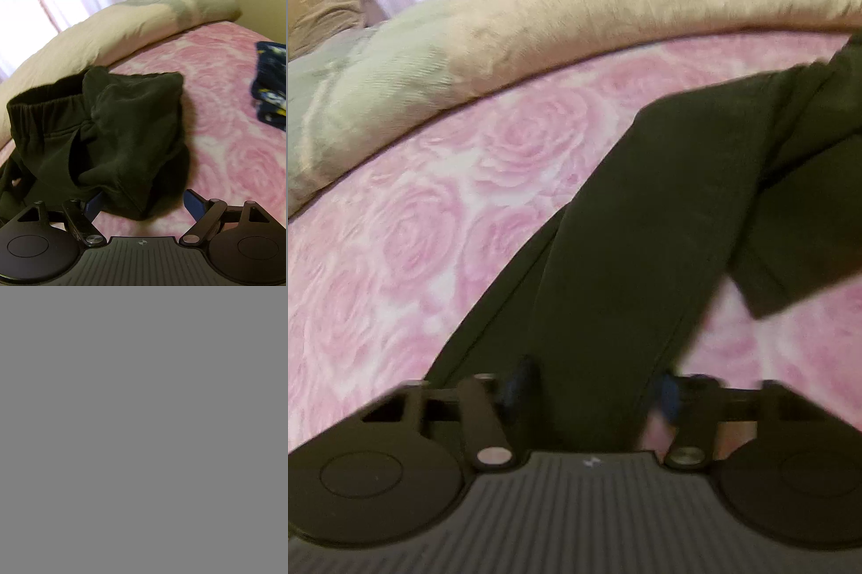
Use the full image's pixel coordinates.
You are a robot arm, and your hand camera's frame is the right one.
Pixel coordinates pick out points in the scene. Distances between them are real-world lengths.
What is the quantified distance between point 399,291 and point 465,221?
8.1cm

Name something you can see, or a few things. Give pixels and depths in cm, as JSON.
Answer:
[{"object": "duvet", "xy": [421, 66], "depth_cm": 29.9}, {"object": "pink rose bedspread", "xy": [390, 248], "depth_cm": 27.6}]

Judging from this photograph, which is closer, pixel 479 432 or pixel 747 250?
pixel 479 432

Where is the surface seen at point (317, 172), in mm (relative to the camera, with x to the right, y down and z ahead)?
(-384, -165, 354)

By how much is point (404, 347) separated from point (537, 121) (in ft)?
0.781

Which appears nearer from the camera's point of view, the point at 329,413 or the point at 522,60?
the point at 329,413

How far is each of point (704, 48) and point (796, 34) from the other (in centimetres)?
16.8

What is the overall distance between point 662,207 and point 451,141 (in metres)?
0.275

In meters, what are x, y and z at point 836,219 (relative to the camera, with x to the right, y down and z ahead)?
(0.144, -0.037, 0.137)

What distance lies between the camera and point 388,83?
30.6cm

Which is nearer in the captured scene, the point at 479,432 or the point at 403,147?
the point at 479,432

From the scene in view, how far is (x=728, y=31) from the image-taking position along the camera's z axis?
28.6cm

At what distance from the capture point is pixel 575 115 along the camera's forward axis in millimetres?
284

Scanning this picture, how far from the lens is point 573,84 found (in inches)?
12.16

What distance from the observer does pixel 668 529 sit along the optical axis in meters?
0.040

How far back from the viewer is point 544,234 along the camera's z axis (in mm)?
208

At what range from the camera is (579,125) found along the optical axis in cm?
27.5

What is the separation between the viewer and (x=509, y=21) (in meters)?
0.282
